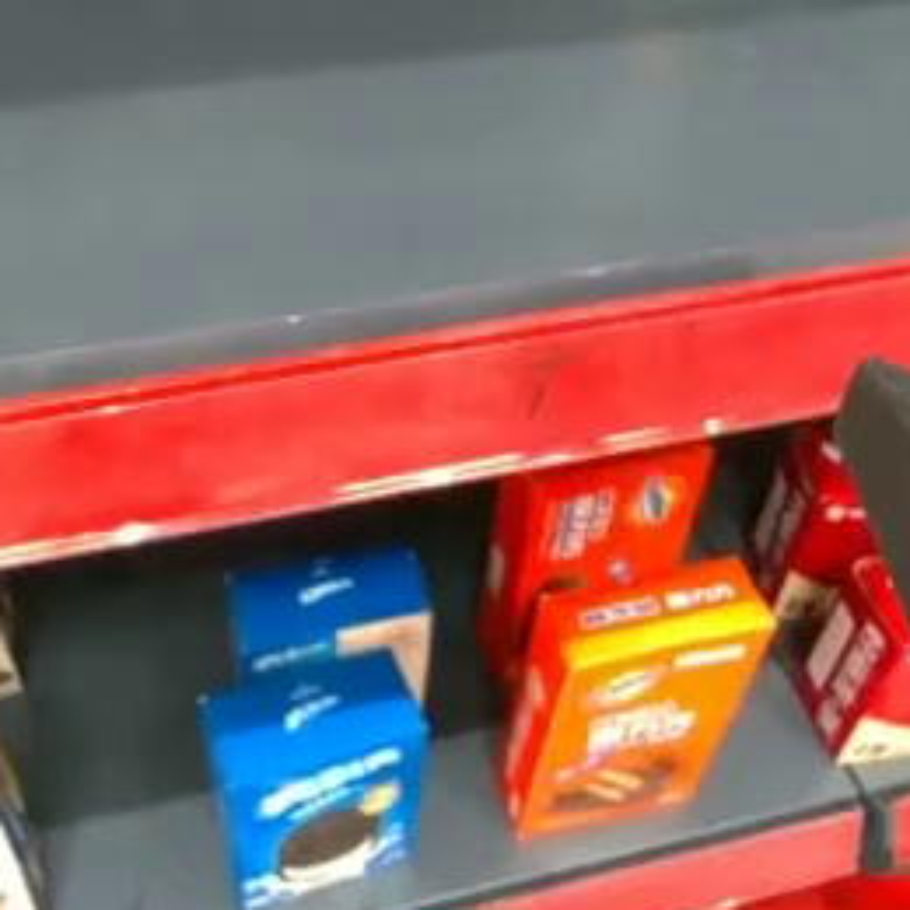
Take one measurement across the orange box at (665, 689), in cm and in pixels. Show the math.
Real size ≈ 10.9 cm
Opposite edges: (511, 721), (754, 671)
Size in the image = √((754 - 511)² + (721 - 671)²) = 248 px
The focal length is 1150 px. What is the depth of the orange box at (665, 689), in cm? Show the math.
Depth = focal length × real size / size in the image = 1150 × 10.9 / 248 = 50.5 cm
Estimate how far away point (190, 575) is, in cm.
67.0
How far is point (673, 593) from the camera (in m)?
0.488
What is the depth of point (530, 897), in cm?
55.8
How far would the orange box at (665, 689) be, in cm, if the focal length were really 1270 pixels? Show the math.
Depth = focal length × real size / size in the image = 1270 × 10.9 / 248 = 55.8 cm
